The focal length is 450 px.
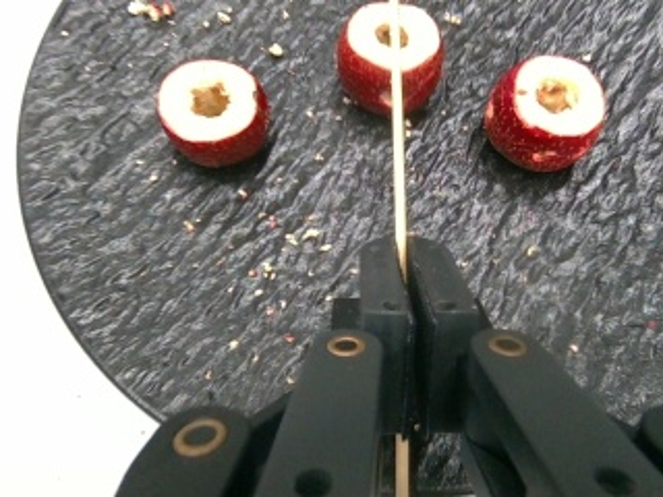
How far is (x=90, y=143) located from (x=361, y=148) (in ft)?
0.255

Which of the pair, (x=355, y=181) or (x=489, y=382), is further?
(x=355, y=181)

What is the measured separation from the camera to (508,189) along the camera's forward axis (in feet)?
0.424

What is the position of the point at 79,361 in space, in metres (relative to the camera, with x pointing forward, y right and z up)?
(0.132, -0.072, -0.032)

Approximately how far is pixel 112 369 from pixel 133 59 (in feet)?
0.305

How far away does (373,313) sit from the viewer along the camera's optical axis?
7.6cm

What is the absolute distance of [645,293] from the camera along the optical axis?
0.111 meters

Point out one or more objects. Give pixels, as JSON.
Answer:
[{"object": "thin wooden skewer", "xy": [396, 156]}]

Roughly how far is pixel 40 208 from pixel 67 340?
3.9 centimetres

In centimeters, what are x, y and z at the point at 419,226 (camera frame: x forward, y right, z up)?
(12.8, 2.5, 0.6)

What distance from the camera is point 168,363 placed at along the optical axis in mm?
110

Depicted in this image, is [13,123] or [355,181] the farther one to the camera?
[13,123]

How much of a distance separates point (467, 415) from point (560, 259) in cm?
6.7

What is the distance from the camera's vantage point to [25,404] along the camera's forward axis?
129 mm

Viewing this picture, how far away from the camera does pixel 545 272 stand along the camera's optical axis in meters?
0.119

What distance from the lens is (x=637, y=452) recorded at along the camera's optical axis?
0.156 ft

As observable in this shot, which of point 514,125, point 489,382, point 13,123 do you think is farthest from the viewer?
point 13,123

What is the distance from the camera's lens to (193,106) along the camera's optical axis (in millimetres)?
124
